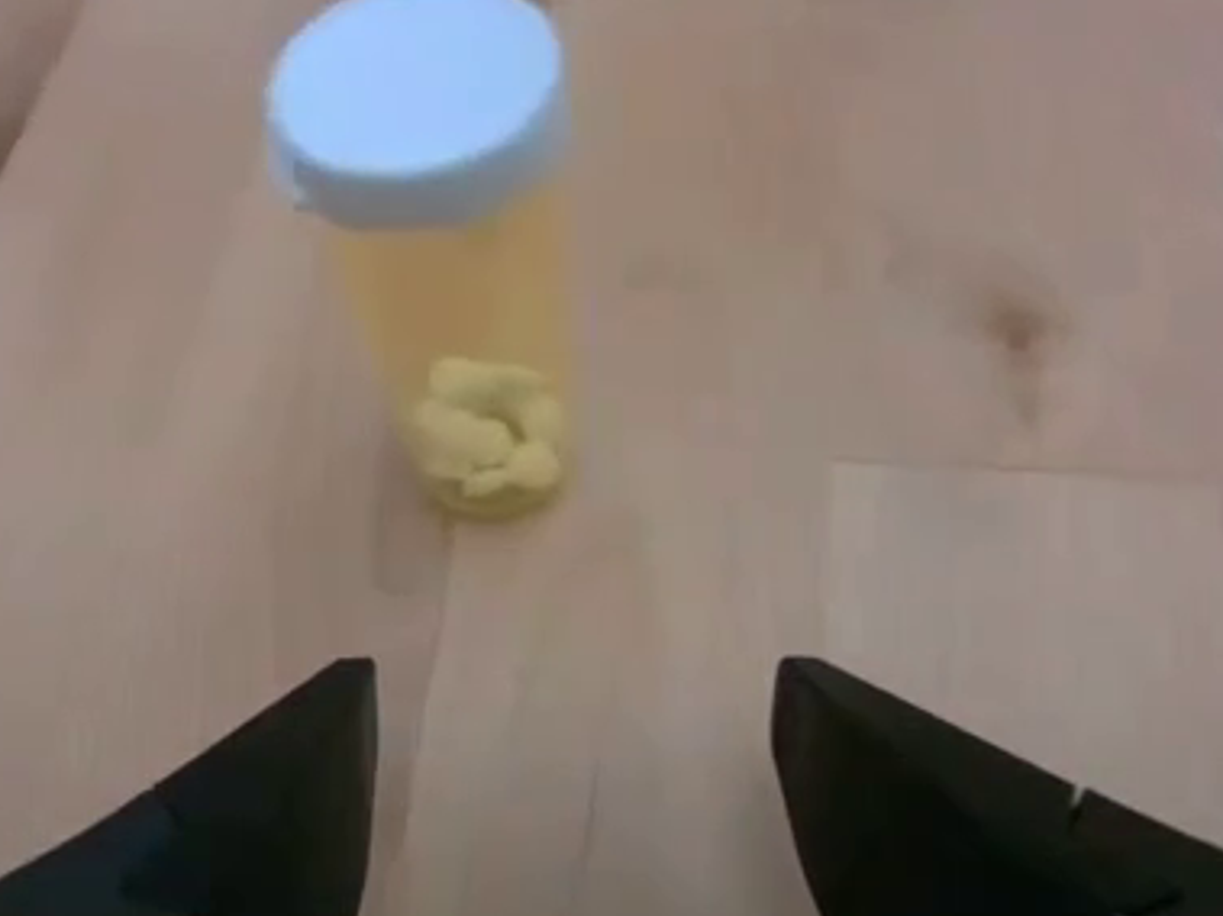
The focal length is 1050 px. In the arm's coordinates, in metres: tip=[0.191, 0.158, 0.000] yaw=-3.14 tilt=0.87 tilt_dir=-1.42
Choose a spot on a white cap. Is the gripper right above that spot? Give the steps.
White cap: pixel (414, 91)
Spot straight below the gripper: (587, 738)
Error right in the image ≈ -0.008 m
Error up in the image ≈ 0.039 m
Image right, in the arm's axes = (cos(yaw), sin(yaw)) = (cos(-3.14), sin(-3.14)) = (-1.000, -0.002)
Image up, in the arm's axes = (-sin(yaw), cos(yaw)) = (0.002, -1.000)
Move = error right × image right + error up × image up = -0.008 × (-1.000, -0.002) + 0.039 × (0.002, -1.000) = (0.008, -0.039) m
Goal = tip + move = (0.191, 0.158) + (0.008, -0.039) = (0.199, 0.119) m
Distance to move = √(0.008² + (-0.039)²) = 0.040 m
Lined up (within 0.02 m)? 0.040 ≥ 0.02, so no
